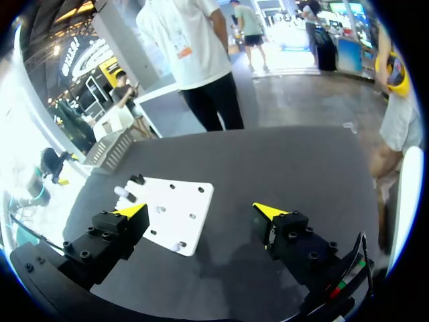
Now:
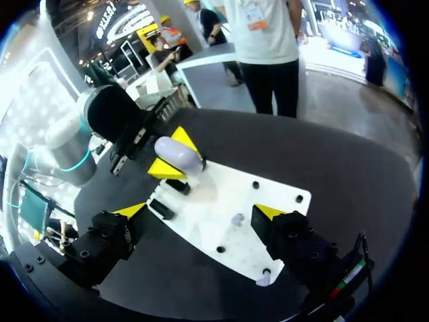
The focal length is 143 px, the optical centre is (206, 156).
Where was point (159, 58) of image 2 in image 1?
[119, 94]
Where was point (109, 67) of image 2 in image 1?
[76, 105]
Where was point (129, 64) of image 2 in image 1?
[95, 100]
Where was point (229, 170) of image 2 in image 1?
[159, 181]
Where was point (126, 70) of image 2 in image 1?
[92, 106]
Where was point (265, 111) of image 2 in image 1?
[214, 128]
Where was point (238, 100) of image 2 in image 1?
[195, 123]
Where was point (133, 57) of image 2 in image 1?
[97, 92]
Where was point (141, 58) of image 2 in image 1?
[105, 93]
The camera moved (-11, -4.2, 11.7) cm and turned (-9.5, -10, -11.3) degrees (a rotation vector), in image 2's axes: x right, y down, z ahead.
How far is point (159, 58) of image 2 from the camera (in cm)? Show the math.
Match in image 1: (119, 94)
Lens distortion: too large to triangulate
Depth by eye ≈ 153.2 cm
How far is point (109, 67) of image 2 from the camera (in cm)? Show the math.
Match in image 1: (76, 105)
Lens distortion: too large to triangulate
Depth by eye ≈ 357.7 cm
